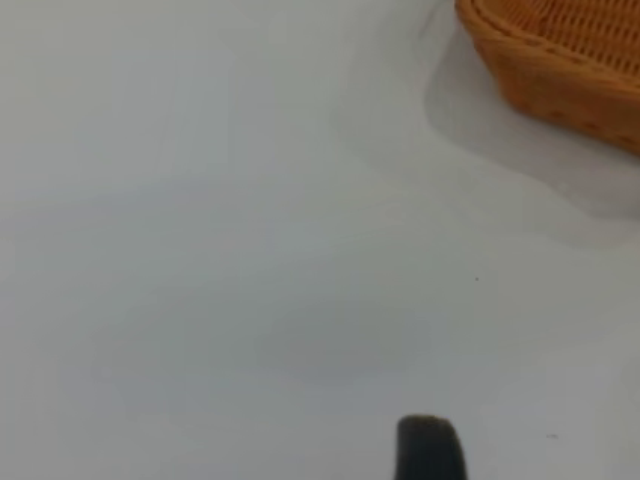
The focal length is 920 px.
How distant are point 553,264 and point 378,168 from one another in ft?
0.38

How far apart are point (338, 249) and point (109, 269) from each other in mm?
131

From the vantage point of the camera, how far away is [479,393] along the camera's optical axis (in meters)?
0.48

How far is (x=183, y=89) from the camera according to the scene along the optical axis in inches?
23.11

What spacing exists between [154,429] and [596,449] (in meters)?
0.22

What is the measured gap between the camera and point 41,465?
472mm

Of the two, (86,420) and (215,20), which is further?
(215,20)

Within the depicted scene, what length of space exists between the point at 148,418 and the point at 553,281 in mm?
229

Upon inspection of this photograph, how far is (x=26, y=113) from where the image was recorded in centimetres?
58.2

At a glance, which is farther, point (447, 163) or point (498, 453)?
point (447, 163)

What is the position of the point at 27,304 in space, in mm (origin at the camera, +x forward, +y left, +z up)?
(517, 163, -36)

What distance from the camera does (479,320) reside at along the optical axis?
1.632 feet

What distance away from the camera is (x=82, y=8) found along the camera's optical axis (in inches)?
24.58

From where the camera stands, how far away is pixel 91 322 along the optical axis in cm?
51.0

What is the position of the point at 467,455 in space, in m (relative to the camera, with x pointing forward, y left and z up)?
(0.461, -0.073, -0.108)

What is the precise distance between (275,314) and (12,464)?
0.509 feet

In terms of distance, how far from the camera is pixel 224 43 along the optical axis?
605 millimetres

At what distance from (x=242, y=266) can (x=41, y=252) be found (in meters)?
0.12

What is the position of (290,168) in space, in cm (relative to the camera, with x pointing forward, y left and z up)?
(55.4, 1.8, 4.3)

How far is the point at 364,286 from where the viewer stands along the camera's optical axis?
1.680 feet

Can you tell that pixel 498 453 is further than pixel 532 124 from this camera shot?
No
